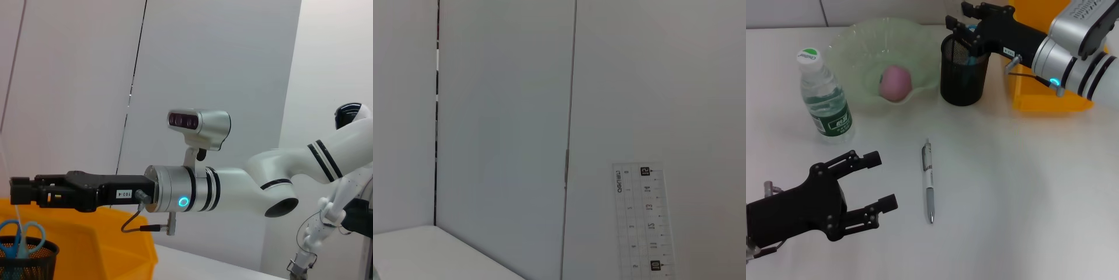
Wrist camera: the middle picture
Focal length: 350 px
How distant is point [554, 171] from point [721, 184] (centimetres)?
Around 23.0 centimetres.
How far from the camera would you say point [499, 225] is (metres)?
Around 0.604 metres.
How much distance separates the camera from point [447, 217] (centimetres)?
Around 74.4 centimetres.
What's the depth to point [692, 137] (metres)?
Around 0.341 metres.
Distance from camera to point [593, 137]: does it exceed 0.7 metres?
No.
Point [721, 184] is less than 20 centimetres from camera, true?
No.
